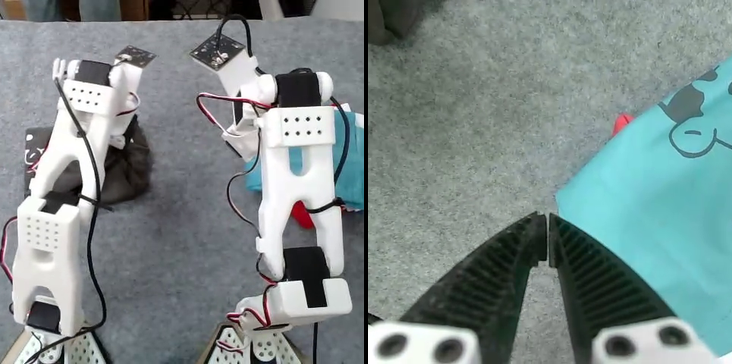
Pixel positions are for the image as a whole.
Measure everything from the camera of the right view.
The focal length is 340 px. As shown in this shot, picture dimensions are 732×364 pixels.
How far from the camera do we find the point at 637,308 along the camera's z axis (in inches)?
3.38

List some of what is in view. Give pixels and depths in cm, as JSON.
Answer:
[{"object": "teal shirt", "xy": [692, 227], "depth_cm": 20.9}]

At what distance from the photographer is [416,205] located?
254 millimetres

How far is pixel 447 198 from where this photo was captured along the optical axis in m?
0.254

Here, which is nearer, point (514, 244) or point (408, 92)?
point (514, 244)

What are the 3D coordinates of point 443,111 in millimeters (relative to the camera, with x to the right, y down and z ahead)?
(-72, -48, 236)

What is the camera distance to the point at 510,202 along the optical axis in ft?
0.845

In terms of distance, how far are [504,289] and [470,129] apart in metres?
0.167

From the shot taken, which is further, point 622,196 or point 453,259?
point 453,259

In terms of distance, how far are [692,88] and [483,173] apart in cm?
14.9

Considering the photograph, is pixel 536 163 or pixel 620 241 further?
pixel 536 163

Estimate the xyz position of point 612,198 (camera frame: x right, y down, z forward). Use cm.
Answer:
(3.8, 1.0, 21.1)

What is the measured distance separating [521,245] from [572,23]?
0.171 meters

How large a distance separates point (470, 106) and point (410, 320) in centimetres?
17.7

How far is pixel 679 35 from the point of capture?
234mm

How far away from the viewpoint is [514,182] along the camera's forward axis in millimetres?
254

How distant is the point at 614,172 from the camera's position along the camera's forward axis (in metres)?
0.210

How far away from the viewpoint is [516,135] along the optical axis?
24.4 centimetres
